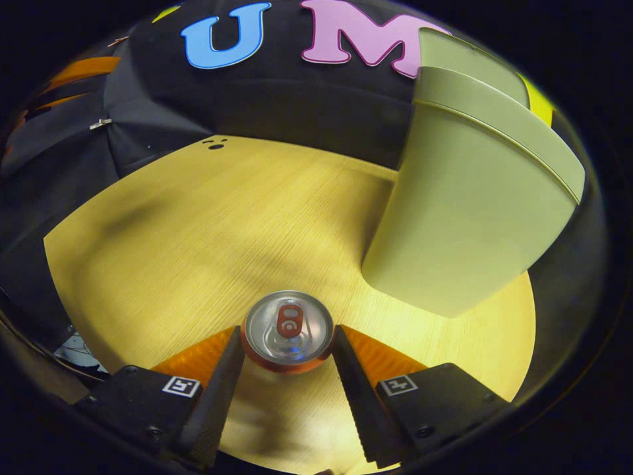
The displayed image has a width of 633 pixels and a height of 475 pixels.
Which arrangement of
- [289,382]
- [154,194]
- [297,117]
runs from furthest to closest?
[297,117] > [154,194] > [289,382]

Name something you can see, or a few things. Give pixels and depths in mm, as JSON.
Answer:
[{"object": "pop can", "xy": [287, 331], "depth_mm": 116}]

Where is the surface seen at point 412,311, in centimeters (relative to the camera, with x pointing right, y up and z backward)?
(12.5, -10.3, -23.4)

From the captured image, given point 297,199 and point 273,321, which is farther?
point 297,199

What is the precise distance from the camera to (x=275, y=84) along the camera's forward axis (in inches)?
16.44

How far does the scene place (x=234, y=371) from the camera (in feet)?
0.308

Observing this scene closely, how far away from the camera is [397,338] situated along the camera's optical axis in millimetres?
205

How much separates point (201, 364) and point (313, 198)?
0.357 m

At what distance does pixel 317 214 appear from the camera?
1.169ft

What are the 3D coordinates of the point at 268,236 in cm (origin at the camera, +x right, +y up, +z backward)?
(-7.0, 0.2, -30.1)

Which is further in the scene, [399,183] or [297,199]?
[297,199]

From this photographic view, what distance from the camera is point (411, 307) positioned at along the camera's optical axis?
0.782 feet

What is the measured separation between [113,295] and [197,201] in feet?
0.822

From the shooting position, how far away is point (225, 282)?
0.232 m

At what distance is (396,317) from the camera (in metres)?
0.226

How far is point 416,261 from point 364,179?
1.114 ft

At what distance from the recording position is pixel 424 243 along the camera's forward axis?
0.189 m

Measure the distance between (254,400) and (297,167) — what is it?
52.0 cm
